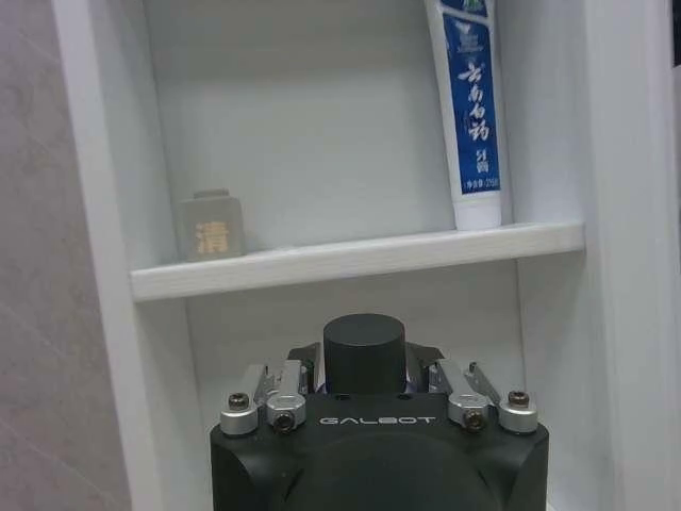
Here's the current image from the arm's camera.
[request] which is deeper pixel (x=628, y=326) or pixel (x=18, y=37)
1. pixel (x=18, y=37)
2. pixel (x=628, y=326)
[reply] 1. pixel (x=18, y=37)
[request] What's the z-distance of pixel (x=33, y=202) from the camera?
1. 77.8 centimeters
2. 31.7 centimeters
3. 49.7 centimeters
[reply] 2. 31.7 centimeters
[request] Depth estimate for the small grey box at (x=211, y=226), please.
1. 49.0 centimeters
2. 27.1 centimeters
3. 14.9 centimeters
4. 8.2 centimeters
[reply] 2. 27.1 centimeters
